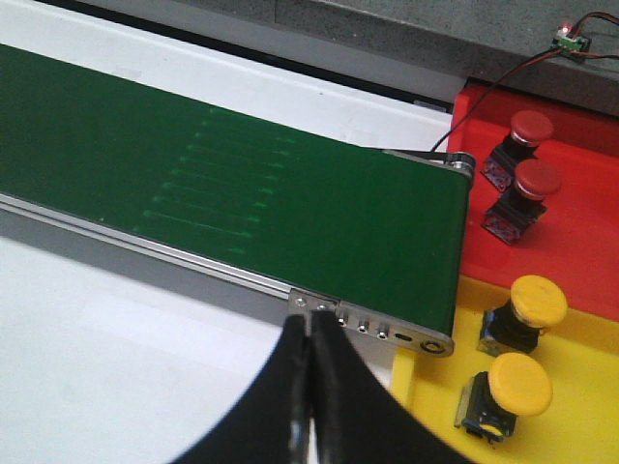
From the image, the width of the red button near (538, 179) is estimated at 4 cm.
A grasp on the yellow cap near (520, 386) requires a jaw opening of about 4 cm.
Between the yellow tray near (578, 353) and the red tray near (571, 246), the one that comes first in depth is the yellow tray.
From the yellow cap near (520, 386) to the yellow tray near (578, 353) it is 13 cm.
